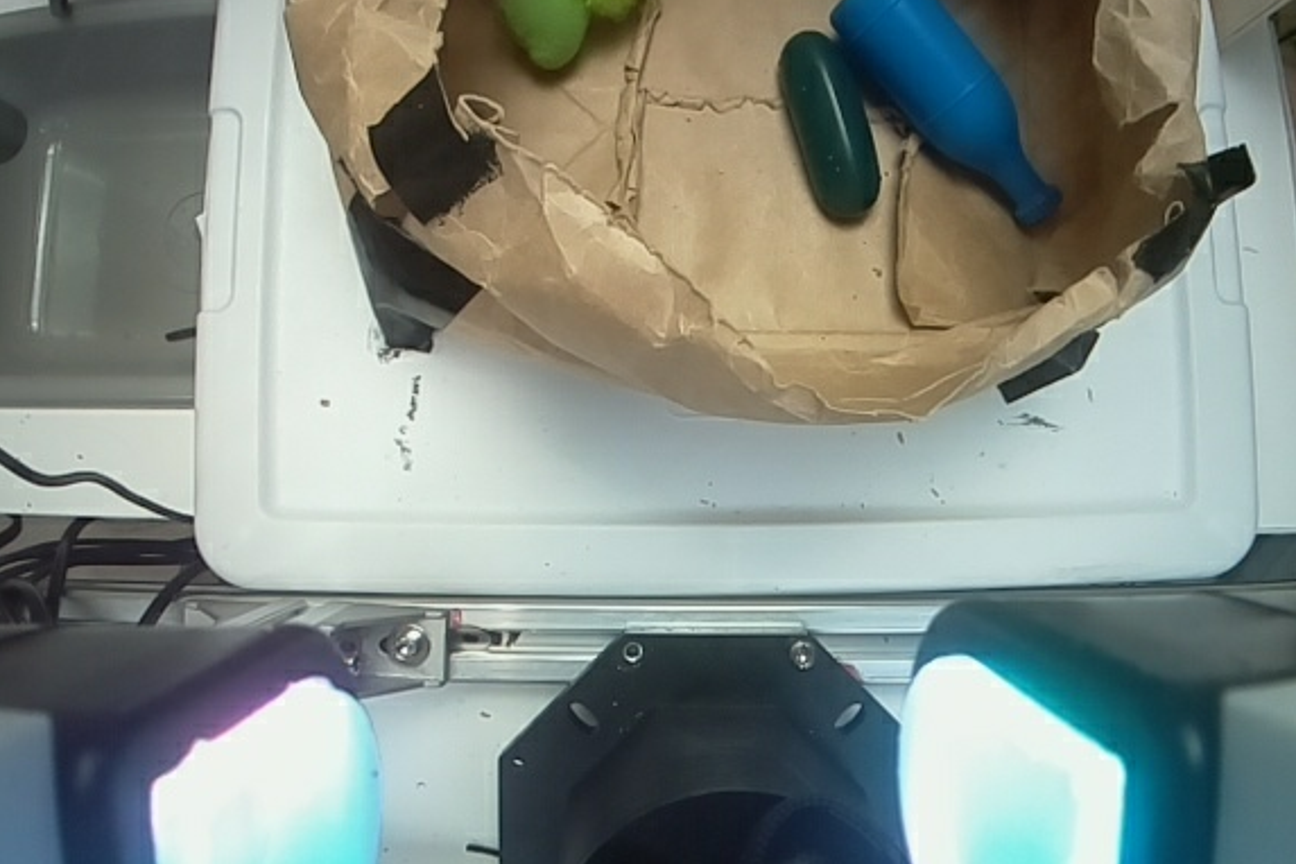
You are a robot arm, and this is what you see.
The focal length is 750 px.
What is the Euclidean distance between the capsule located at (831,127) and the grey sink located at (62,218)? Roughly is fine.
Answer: 389 mm
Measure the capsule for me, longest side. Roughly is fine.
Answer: 75 mm
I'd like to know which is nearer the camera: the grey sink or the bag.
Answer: The bag
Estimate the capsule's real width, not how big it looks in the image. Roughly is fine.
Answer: 27 mm
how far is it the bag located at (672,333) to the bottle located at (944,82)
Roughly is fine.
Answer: 173 mm
